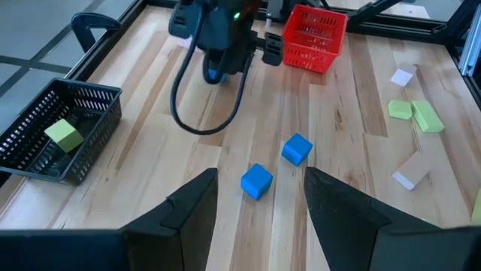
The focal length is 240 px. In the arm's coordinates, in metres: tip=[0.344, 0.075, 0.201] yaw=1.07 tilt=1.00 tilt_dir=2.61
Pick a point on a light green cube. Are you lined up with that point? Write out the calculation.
Light green cube: at (61, 132)
Going straight down, the gripper lands at: (244, 267)
Gap right in the picture ≈ -0.262 m
Gap up in the picture ≈ 0.164 m
Picture right, in the arm's axes = (cos(yaw), sin(yaw)) = (cos(1.07), sin(1.07)) = (0.480, 0.877)
Picture up, in the arm's axes = (-sin(yaw), cos(yaw)) = (-0.877, 0.480)
Move = gap right * picture right + gap up * picture up = -0.262 * (0.480, 0.877) + 0.164 * (-0.877, 0.480) = (-0.270, -0.151) m
Goal = tip + move = (0.344, 0.075) + (-0.270, -0.151) = (0.074, -0.076) m
Distance to move = sqrt((-0.270)^2 + (-0.151)^2) = 0.309 m
Lined up (within 0.02 m)? 0.309 >= 0.02, so no
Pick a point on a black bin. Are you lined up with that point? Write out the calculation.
Black bin: at (80, 102)
Going straight down, the gripper lands at: (244, 267)
Gap right in the picture ≈ -0.268 m
Gap up in the picture ≈ 0.236 m
Picture right, in the arm's axes = (cos(yaw), sin(yaw)) = (cos(1.07), sin(1.07)) = (0.480, 0.877)
Picture up, in the arm's axes = (-sin(yaw), cos(yaw)) = (-0.877, 0.480)
Move = gap right * picture right + gap up * picture up = -0.268 * (0.480, 0.877) + 0.236 * (-0.877, 0.480) = (-0.336, -0.122) m
Goal = tip + move = (0.344, 0.075) + (-0.336, -0.122) = (0.008, -0.047) m
Distance to move = sqrt((-0.336)^2 + (-0.122)^2) = 0.357 m
Lined up (within 0.02 m)? 0.357 >= 0.02, so no
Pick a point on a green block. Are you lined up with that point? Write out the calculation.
Green block: at (431, 125)
Going straight down, the gripper lands at: (244, 267)
Gap right in the picture ≈ 0.314 m
Gap up in the picture ≈ 0.210 m
Picture right, in the arm's axes = (cos(yaw), sin(yaw)) = (cos(1.07), sin(1.07)) = (0.480, 0.877)
Picture up, in the arm's axes = (-sin(yaw), cos(yaw)) = (-0.877, 0.480)
Move = gap right * picture right + gap up * picture up = 0.314 * (0.480, 0.877) + 0.210 * (-0.877, 0.480) = (-0.033, 0.376) m
Goal = tip + move = (0.344, 0.075) + (-0.033, 0.376) = (0.311, 0.451) m
Distance to move = sqrt((-0.033)^2 + 0.376^2) = 0.377 m
Lined up (within 0.02 m)? 0.377 >= 0.02, so no
